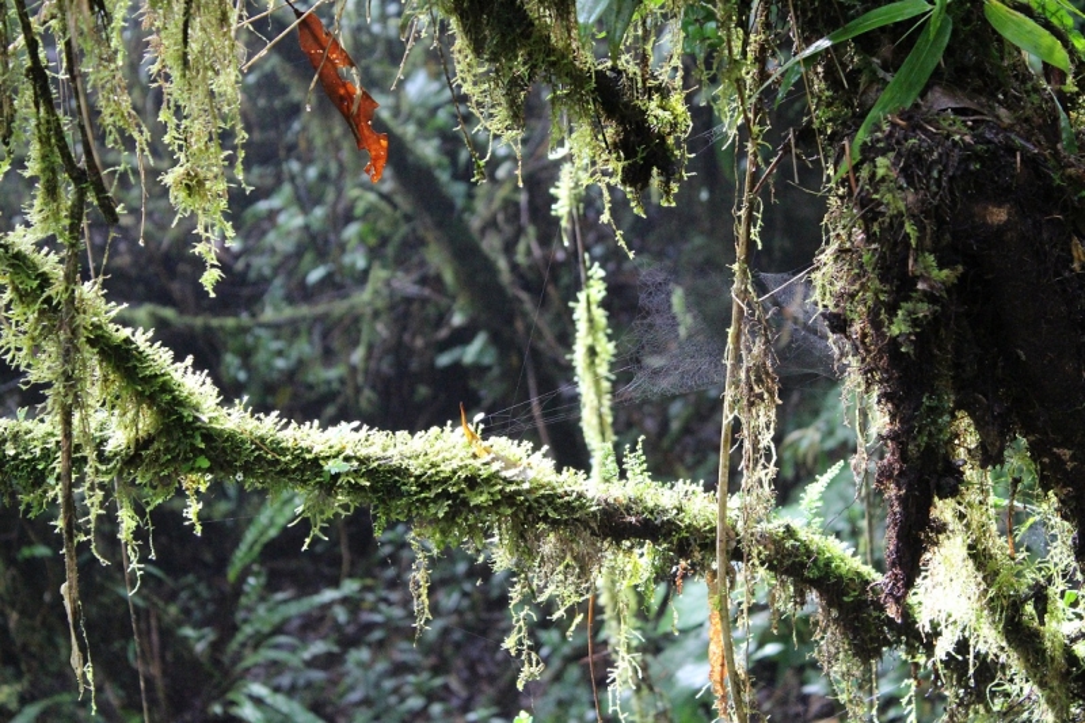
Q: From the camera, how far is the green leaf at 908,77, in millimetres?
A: 935 mm
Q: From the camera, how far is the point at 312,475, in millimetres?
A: 1109 mm
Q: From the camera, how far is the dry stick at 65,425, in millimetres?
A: 1040 mm
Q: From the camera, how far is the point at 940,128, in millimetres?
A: 924 mm
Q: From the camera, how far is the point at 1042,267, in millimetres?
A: 924 mm
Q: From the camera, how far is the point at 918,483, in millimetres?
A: 996 mm
